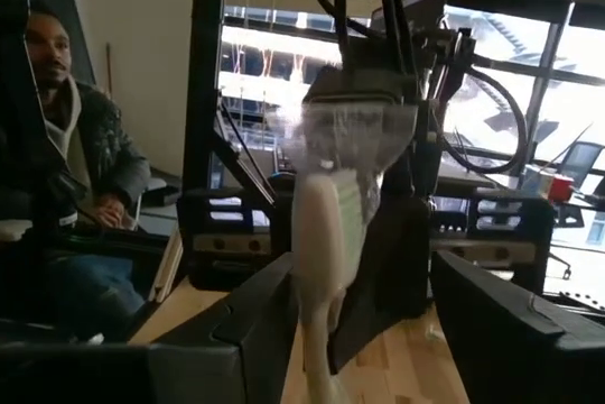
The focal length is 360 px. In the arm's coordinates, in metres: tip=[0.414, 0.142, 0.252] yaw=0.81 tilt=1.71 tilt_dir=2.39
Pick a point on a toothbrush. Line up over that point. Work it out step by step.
Toothbrush: at (327, 223)
Spot straight below the gripper: (358, 353)
Offset right in the image ≈ -0.015 m
Offset up in the image ≈ -0.023 m (measured in the arm's xy plane; from this camera angle, the point appears above the landing spot)
Image right, in the arm's axes = (cos(yaw), sin(yaw)) = (cos(0.81), sin(0.81)) = (0.689, 0.724)
Image up, in the arm's axes = (-sin(yaw), cos(yaw)) = (-0.724, 0.689)
Move = offset right * image right + offset up * image up = -0.015 * (0.689, 0.724) + (-0.023) * (-0.724, 0.689) = (0.006, -0.027) m
Target = tip + move = (0.414, 0.142) + (0.006, -0.027) = (0.420, 0.115) m
Distance to move = sqrt(0.006^2 + (-0.027)^2) = 0.028 m
Lined up already (within 0.02 m)? 0.028 >= 0.02, so no
